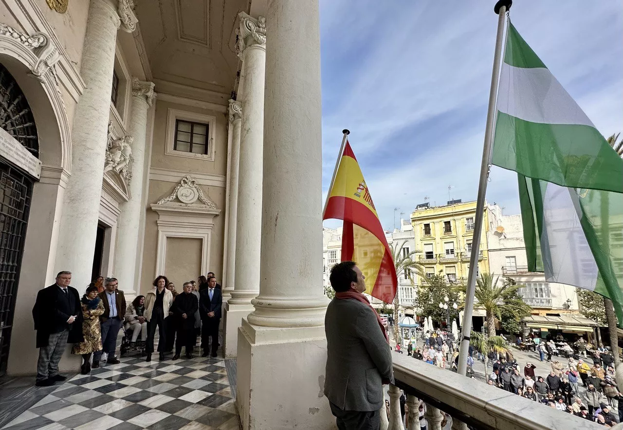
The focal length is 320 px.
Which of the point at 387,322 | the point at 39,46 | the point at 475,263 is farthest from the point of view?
the point at 387,322

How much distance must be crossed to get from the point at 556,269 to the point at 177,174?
11.4 meters

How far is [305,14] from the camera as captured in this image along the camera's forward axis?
3346mm

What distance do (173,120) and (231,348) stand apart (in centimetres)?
903

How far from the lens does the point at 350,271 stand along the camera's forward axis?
2.13 metres

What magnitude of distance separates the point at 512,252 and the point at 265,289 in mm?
40798

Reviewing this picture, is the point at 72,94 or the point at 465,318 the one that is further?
the point at 72,94

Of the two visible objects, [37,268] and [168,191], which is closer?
[37,268]

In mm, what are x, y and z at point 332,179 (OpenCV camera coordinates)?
(276, -460, 4145)

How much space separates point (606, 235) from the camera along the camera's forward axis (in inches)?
81.1

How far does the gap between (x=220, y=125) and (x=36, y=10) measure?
322 inches

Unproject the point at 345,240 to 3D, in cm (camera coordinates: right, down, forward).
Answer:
(43, 32, 403)

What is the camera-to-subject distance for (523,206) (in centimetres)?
265

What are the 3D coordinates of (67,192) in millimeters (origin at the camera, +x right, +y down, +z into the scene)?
(-4039, -366, 5266)

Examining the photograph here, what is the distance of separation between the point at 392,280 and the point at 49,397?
14.4 ft

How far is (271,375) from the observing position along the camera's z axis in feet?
8.23

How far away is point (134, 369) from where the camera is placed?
531 centimetres

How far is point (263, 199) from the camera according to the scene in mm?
3111

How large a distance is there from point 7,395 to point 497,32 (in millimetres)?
6552

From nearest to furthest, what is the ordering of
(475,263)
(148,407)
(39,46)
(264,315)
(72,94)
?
(475,263) < (264,315) < (148,407) < (39,46) < (72,94)

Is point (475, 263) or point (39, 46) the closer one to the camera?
point (475, 263)

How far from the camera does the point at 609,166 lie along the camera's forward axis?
6.93ft

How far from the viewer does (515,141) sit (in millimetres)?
2574
